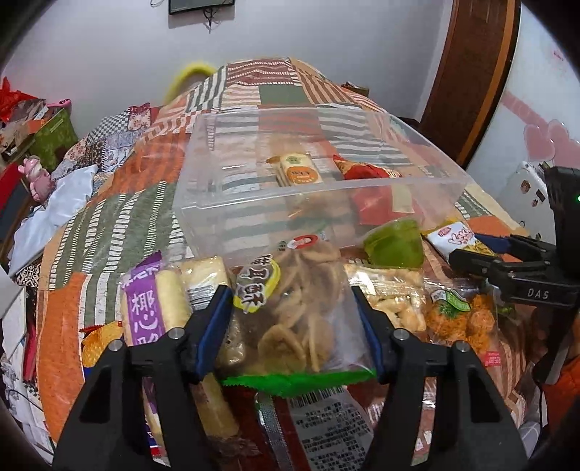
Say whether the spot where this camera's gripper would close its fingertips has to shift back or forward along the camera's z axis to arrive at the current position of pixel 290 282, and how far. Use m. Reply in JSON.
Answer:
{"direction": "back", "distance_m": 0.029}

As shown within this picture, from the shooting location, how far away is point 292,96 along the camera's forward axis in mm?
438

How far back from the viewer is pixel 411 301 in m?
0.120

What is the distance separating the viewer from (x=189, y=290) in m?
0.123

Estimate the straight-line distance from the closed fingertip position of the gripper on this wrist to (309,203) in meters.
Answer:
0.055

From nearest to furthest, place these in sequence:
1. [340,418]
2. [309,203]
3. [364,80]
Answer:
1. [340,418]
2. [309,203]
3. [364,80]

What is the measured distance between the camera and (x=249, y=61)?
0.527 meters

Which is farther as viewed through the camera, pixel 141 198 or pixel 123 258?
pixel 141 198

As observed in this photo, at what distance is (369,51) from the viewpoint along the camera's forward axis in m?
1.242

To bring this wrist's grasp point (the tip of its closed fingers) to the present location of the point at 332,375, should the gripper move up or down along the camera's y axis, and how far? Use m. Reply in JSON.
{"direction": "down", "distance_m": 0.019}

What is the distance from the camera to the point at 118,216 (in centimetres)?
19.1

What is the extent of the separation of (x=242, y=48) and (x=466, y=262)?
1.594 m

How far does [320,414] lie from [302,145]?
1.035 ft

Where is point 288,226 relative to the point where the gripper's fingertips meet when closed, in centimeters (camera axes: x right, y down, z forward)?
(-0.1, -4.0, 1.6)

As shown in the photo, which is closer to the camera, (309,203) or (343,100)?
(309,203)

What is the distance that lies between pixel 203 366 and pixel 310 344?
0.041 metres

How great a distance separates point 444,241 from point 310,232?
139 millimetres

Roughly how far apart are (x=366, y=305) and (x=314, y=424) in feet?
0.210

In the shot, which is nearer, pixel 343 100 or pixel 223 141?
pixel 223 141

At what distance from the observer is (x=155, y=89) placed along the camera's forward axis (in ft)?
3.405

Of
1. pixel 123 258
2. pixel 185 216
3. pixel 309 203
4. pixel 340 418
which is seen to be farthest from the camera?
pixel 123 258

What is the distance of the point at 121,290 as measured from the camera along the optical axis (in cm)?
9.8

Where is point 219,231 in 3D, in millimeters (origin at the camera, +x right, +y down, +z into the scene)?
(-44, -2, 132)

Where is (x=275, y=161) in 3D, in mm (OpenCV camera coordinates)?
(-18, -82, 244)

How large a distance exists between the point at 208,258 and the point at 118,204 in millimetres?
180

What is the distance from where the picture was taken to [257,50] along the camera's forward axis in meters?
1.091

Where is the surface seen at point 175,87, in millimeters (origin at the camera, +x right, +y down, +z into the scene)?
(-763, -973, 1097)
